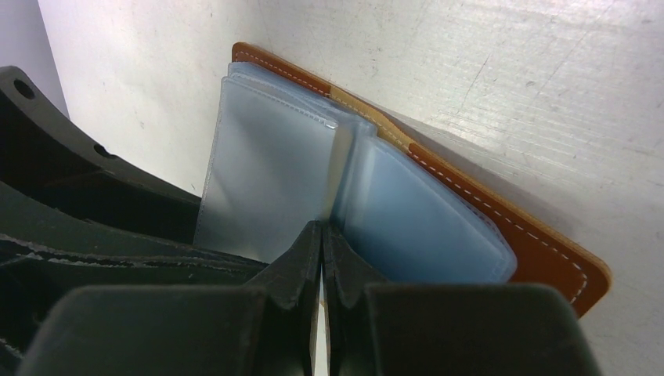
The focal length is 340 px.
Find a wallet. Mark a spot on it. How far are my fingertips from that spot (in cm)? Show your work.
Where the fingertips would meet: pixel (322, 229), depth ≈ 14.9 cm
Wallet: pixel (316, 158), depth ≈ 13.2 cm
Forward = object depth - fingertip depth = 13.2 - 14.9 = -1.7 cm
Right of the fingertips ≈ -0.2 cm
Down from the fingertips ≈ -2.9 cm
Total distance = √(forward² + right² + down²) = √((-1.7)² + (-0.2)² + (-2.9)²) = 3.4 cm
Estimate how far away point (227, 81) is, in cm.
13.5
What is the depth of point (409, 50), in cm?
10.4
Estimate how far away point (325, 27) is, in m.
0.123
